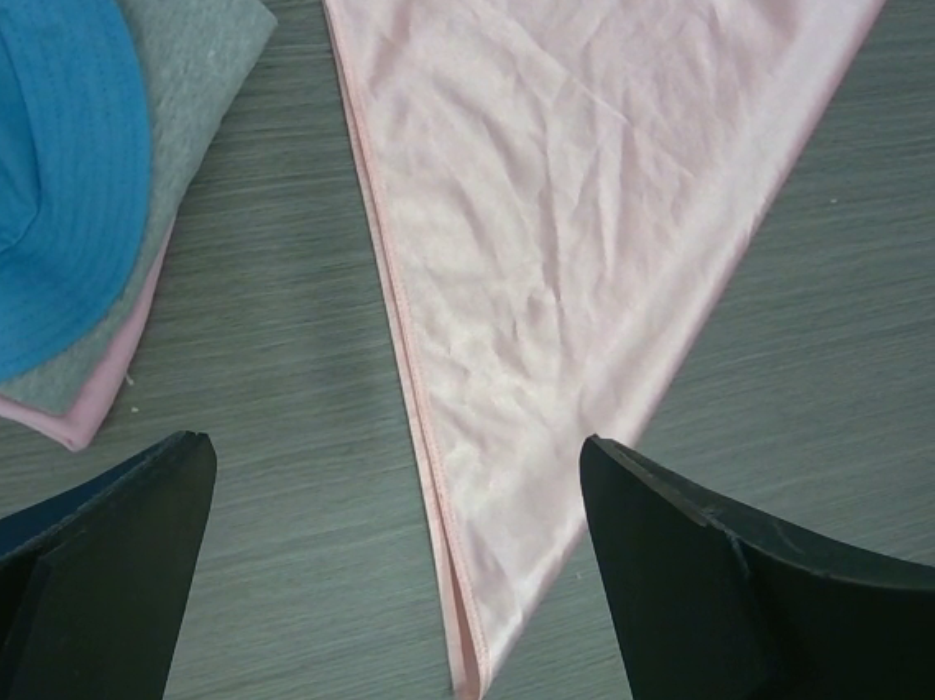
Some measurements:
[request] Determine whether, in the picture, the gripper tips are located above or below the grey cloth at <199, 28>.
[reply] Below
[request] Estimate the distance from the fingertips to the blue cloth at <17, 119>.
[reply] 0.233 metres
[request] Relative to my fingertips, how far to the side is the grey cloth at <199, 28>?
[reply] Left 0.089 metres
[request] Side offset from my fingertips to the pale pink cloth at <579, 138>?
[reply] Right 0.104 metres
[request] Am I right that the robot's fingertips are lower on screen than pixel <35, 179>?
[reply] Yes
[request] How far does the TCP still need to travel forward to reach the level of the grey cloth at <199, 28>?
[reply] 0.219 metres
